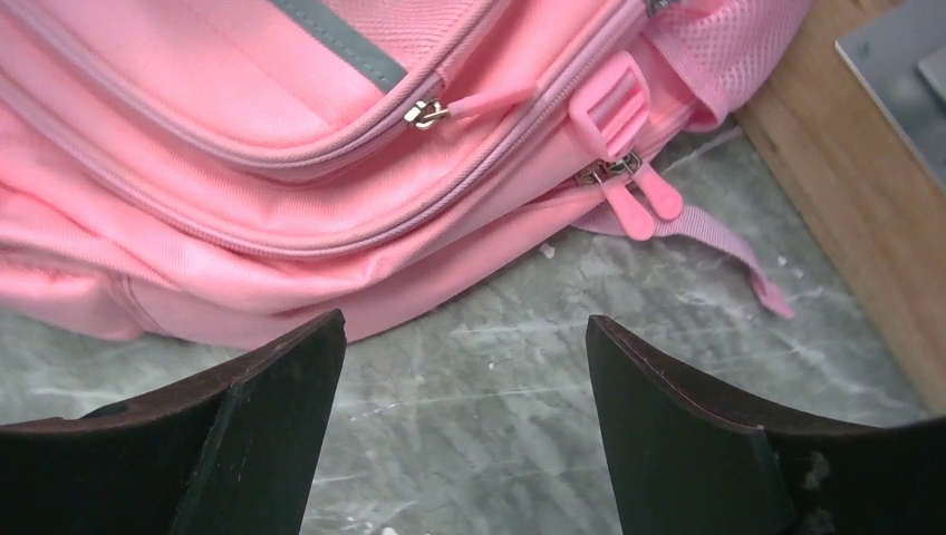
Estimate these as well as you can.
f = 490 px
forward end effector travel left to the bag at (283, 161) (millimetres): 37
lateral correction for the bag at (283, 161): left
